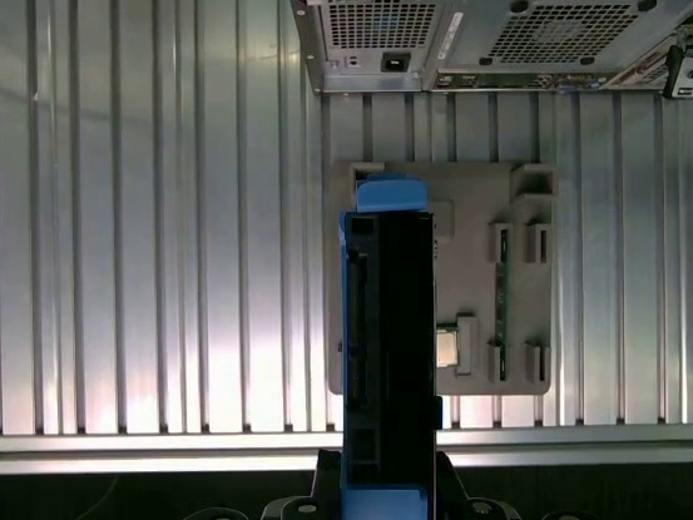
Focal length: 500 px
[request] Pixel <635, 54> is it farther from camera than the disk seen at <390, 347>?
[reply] Yes.
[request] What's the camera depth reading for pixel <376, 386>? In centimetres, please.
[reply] 11.5 cm.
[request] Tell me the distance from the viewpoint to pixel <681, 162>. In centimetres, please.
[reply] 46.5 cm.
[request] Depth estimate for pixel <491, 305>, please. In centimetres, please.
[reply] 45.9 cm.
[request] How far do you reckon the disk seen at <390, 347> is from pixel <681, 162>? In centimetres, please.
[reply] 48.1 cm.
